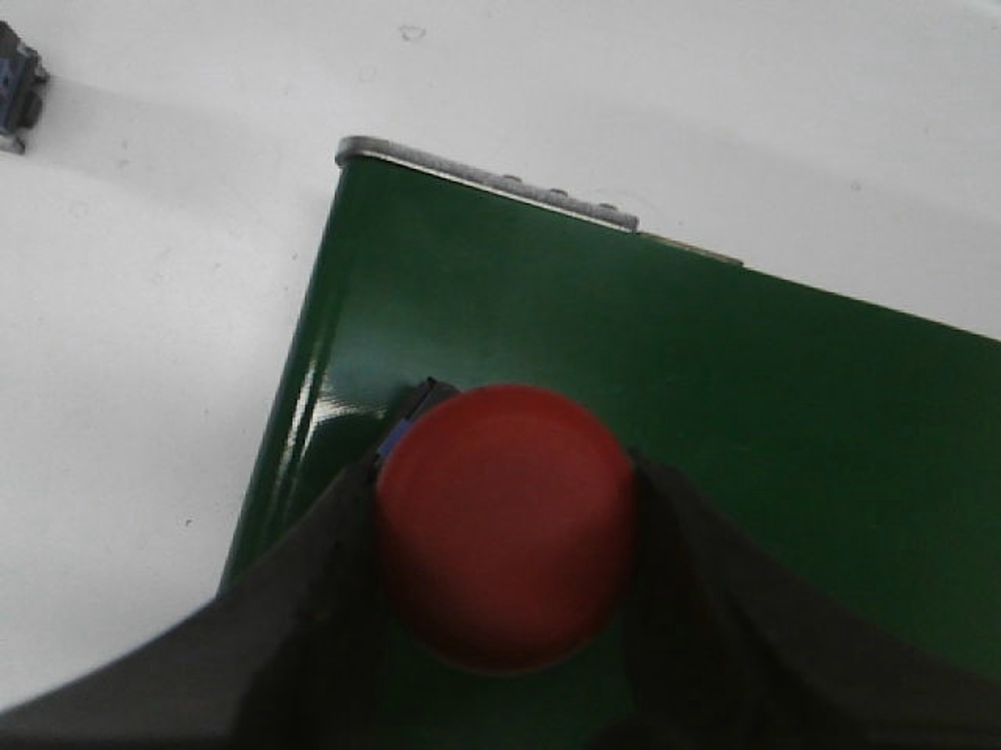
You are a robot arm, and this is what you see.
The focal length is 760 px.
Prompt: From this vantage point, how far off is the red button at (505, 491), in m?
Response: The red button at (505, 491) sits about 0.111 meters away.

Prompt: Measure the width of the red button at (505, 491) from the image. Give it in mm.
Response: It measures about 38 millimeters.

